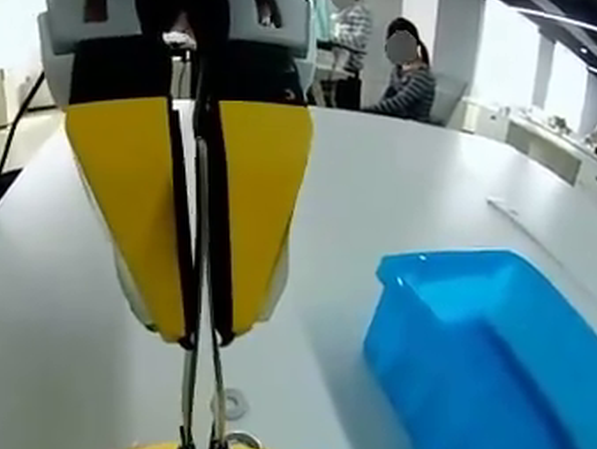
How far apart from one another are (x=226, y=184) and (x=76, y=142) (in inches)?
1.17

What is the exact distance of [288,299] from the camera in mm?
216

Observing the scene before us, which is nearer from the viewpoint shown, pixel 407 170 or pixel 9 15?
pixel 407 170

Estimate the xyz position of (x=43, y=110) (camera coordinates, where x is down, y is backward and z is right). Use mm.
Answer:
(-1503, -3567, -2915)

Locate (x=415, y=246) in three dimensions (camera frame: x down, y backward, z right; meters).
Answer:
(0.016, -0.306, 0.100)

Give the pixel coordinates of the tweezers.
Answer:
[189, 379]

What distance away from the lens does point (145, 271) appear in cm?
5.8

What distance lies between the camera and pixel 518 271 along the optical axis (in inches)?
8.31

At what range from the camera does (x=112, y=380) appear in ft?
0.459

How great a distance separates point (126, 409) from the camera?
12.9cm

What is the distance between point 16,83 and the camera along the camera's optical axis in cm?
314.6

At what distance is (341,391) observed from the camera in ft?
0.537

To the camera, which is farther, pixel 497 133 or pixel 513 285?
pixel 497 133

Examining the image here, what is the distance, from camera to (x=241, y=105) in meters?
0.075

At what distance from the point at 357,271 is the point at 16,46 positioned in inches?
185.69

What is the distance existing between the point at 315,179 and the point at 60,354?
1.001 ft

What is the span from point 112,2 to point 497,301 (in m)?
0.251

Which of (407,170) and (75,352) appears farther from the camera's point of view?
(407,170)
